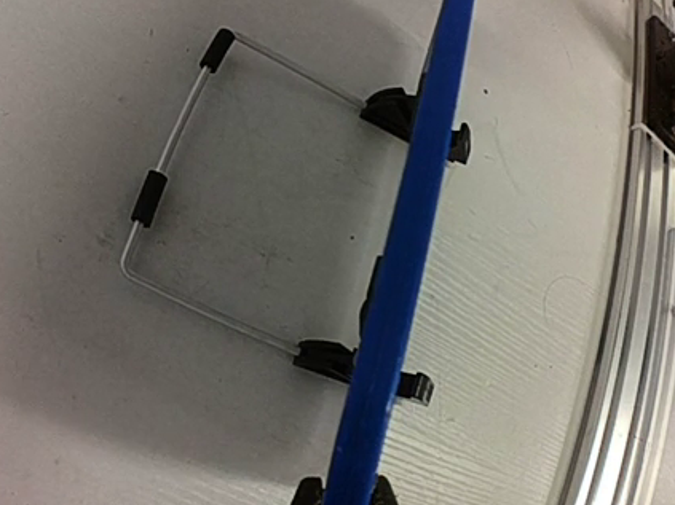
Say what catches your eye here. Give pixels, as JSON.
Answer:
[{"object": "wire stand", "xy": [149, 198]}]

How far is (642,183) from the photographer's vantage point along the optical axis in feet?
1.423

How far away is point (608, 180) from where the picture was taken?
424 millimetres

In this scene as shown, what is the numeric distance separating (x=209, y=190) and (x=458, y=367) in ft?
0.570

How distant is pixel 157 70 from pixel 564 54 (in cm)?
36.2

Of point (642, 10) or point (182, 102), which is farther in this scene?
point (642, 10)

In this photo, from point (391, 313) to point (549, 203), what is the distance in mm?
353

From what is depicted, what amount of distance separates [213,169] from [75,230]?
79 mm

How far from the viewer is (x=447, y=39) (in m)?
0.079

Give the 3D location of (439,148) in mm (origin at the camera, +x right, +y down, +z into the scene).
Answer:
(14, -14, 72)

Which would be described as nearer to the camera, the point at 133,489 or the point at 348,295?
the point at 133,489

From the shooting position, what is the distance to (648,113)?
18.29 inches

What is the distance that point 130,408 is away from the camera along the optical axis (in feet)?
0.758

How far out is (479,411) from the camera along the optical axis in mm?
310

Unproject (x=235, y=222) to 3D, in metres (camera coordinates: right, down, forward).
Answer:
(-0.053, -0.015, 0.277)

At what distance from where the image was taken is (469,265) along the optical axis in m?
0.334

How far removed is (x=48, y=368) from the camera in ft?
0.720

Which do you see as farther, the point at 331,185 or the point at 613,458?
the point at 613,458
